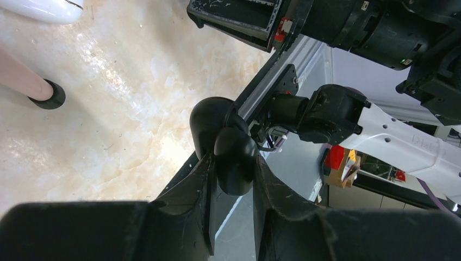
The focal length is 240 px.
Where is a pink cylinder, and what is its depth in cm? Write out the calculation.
Pixel: (18, 77)
Endpoints: (12, 88), (28, 68)
Apparent span = √((28 - 12)² + (88 - 68)²) = 26 px
Physical span ≈ 1.3 cm
Depth = focal length × physical span / apparent span = 240 × 1.3 / 26 = 12.0 cm
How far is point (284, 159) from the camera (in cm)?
54.8
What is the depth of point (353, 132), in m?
0.334
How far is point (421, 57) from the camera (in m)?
0.194
